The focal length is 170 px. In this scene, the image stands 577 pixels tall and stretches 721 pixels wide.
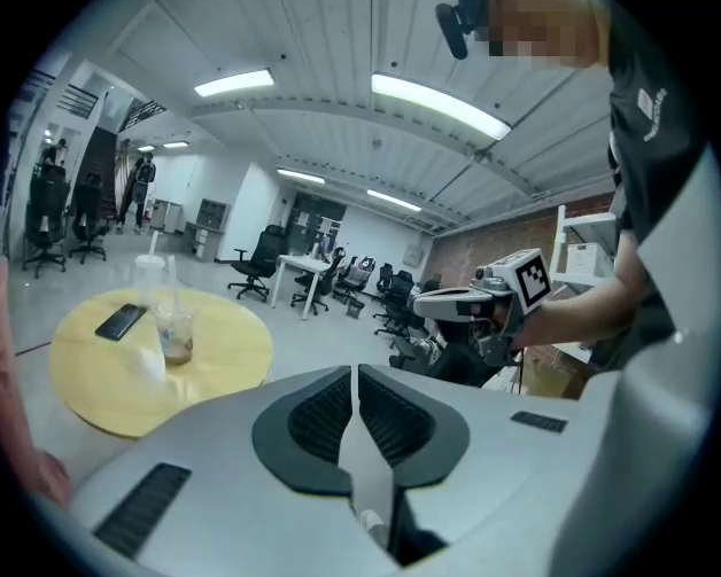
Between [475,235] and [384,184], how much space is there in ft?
7.08

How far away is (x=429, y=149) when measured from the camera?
1.88 m

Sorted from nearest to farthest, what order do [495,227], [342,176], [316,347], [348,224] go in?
[316,347] → [495,227] → [342,176] → [348,224]

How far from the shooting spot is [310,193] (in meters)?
4.20

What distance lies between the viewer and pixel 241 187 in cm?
270.5

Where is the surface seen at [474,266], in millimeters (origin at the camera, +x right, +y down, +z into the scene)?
(1987, -374, 2704)

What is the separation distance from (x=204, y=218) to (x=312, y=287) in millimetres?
3019

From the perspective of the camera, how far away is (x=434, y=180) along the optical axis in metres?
2.60

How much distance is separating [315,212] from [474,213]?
383.7 cm

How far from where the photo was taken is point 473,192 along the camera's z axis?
95.79 inches

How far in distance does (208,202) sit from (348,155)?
2985mm

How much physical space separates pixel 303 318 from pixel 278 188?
11.826 feet

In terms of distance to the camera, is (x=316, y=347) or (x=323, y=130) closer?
(x=316, y=347)

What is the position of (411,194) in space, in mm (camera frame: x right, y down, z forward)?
(1111, -2033, 3401)

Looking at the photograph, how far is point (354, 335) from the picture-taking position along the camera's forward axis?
2.27 m

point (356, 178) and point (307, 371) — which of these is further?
point (356, 178)

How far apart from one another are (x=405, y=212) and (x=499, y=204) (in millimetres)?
2169

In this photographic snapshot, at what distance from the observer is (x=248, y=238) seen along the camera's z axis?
346.8cm

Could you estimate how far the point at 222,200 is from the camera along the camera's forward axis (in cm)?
269.5

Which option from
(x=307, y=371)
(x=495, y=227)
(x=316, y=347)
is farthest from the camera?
(x=495, y=227)

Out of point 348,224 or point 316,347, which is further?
point 348,224

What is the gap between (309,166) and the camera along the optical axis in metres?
3.28

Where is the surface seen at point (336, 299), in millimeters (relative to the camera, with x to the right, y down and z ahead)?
(-494, 242, 3609)
